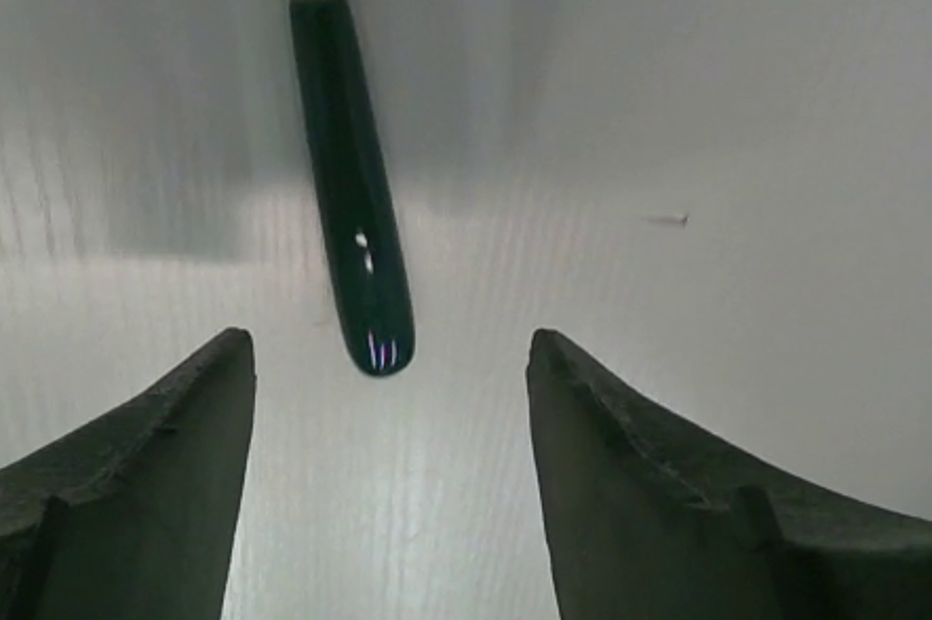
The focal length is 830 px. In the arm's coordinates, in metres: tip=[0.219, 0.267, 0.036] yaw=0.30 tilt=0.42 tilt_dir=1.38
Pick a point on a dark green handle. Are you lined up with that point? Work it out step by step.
Dark green handle: at (365, 262)
Going straight down, the gripper lands at: (371, 293)
Offset right in the image ≈ -0.002 m
Offset up in the image ≈ 0.008 m
Image right, in the arm's axes = (cos(yaw), sin(yaw)) = (cos(0.30), sin(0.30)) = (0.955, 0.296)
Image up, in the arm's axes = (-sin(yaw), cos(yaw)) = (-0.296, 0.955)
Move = offset right × image right + offset up × image up = -0.002 × (0.955, 0.296) + 0.008 × (-0.296, 0.955) = (-0.004, 0.007) m
New position = tip + move = (0.219, 0.267) + (-0.004, 0.007) = (0.215, 0.274) m
Distance to move = √((-0.004)² + 0.007²) = 0.008 m
Lined up (within 0.02 m)? 0.008 < 0.02, so yes
